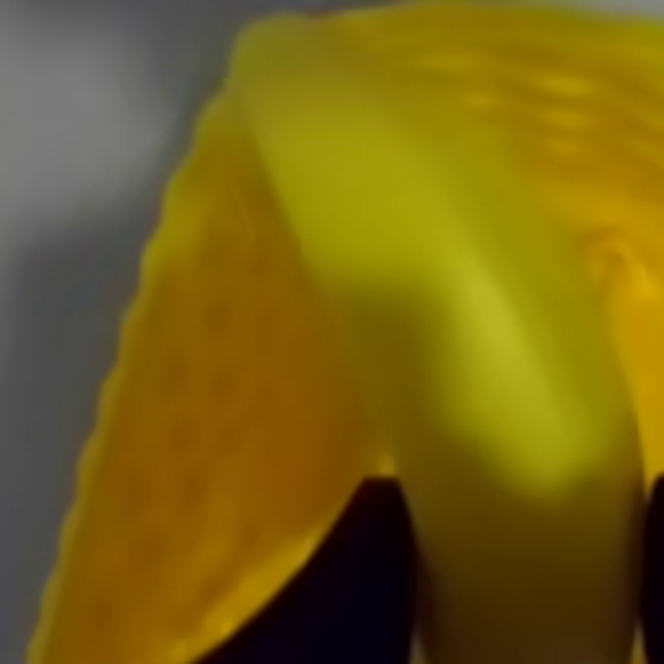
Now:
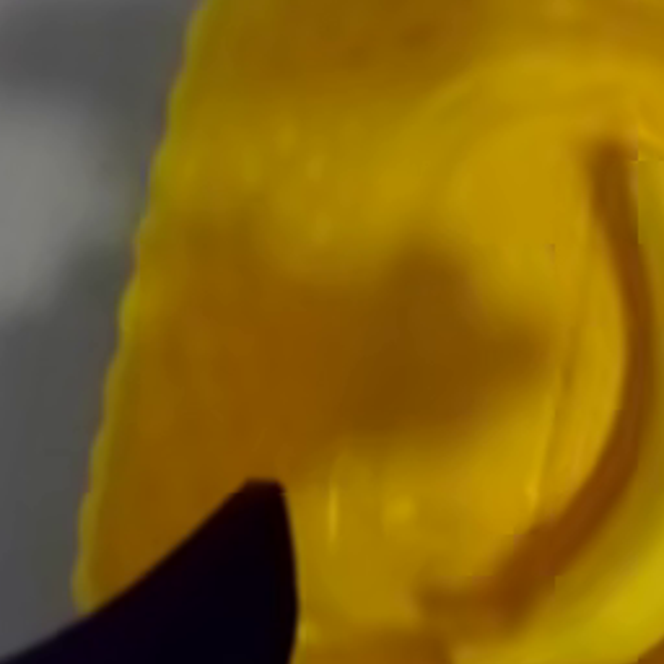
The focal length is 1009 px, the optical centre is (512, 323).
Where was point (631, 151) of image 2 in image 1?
[621, 294]
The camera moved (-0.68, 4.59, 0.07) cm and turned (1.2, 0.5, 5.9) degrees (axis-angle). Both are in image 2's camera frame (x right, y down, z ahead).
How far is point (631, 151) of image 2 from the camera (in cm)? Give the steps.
In image 1: (621, 294)
Lens distortion: small
With the camera's turn undone = (621, 294) rotated by (-1.2, -0.5, -5.9) degrees = (610, 305)
Parallax in y = 305 - 151 = 154 px
Pixels from centre = 305 - 323 = -18 px
Depth = (focal length * move down - pixels from centre * move ahead) / parallax = (1009 * 4.59 - (-18) * 0.07) / 154 = (4631.31 - (-1.26)) / 154 = 4632.57 / 154 = 30.1 cm
